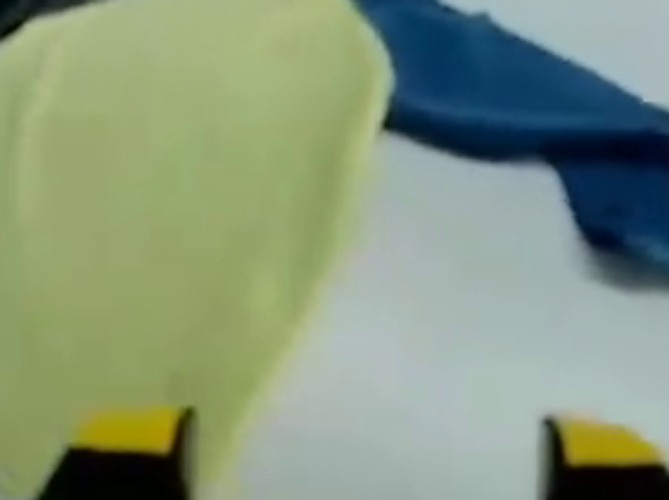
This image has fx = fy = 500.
Which one is deeper in the image, the point at (447, 228) or the point at (321, 373)?
(1) the point at (447, 228) (2) the point at (321, 373)
(1) the point at (447, 228)

the camera and the yellow garment located at (115, 200) more than 11 cm apart?
(1) No (2) Yes
(2) Yes

The blue garment located at (553, 114) is how far from the camera?
(1) 14.4 cm (2) 8.5 cm (3) 24.5 cm
(3) 24.5 cm

Distance of the point at (473, 489) from the lens?
(1) 14.7 cm (2) 6.7 cm
(1) 14.7 cm

Okay, how far behind the point at (243, 306) does the point at (349, 74) sit?
(1) 17.6 cm (2) 8.3 cm
(2) 8.3 cm

